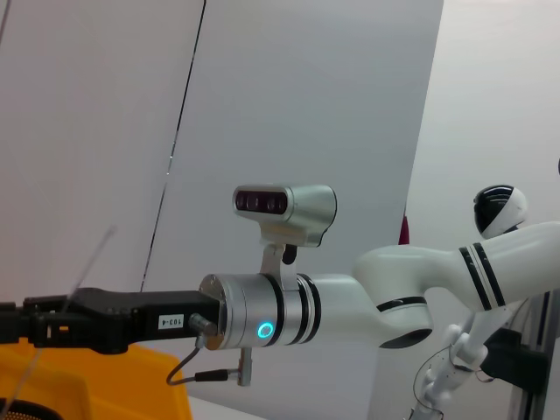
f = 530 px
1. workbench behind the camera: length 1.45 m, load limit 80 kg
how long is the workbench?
1.45 m
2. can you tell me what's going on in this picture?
a white robot arm with black stripes, a silver camera mounted on it and a black gripper reaches across in front of a pale panelled wall, with something yellow-orange below and another white robotic-looking thing at the right.
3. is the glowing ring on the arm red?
no, it's blue
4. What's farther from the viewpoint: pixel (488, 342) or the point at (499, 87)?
the point at (499, 87)
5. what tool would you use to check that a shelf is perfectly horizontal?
a spirit level
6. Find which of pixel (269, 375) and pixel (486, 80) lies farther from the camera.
pixel (486, 80)
